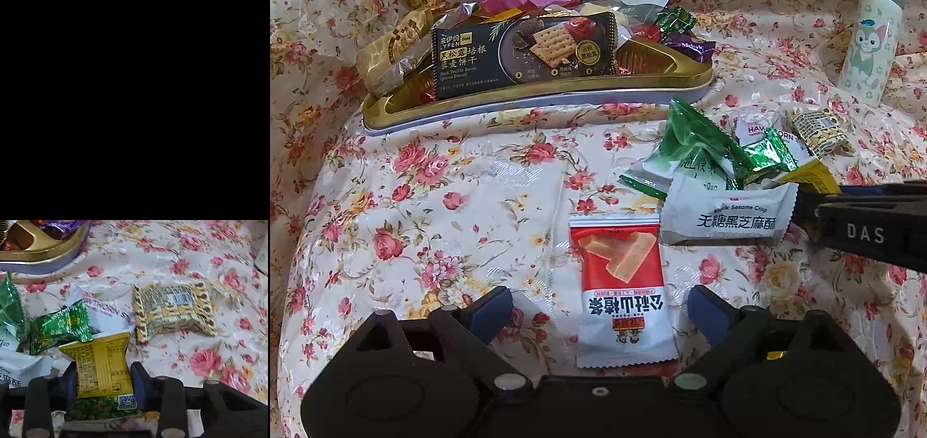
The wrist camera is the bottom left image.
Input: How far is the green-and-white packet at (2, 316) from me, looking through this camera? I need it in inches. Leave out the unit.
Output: 6.2
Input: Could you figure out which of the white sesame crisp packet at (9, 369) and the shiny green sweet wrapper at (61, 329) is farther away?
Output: shiny green sweet wrapper
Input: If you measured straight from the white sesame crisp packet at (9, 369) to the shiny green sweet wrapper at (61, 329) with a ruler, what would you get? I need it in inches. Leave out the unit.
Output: 2.0
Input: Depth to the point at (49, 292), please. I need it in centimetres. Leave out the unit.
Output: 20.1
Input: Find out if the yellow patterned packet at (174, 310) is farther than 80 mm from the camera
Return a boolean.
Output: True
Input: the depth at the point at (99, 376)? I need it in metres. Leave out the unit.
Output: 0.136
